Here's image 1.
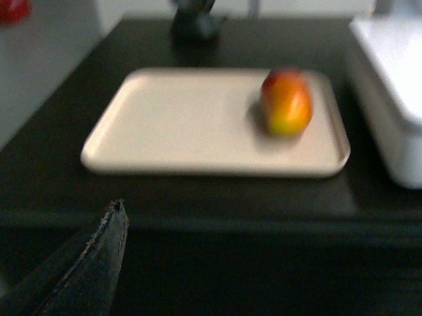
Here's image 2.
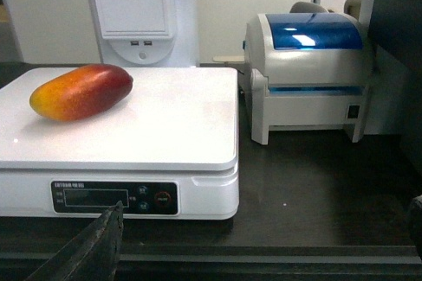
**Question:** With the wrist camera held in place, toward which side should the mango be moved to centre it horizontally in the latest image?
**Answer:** right

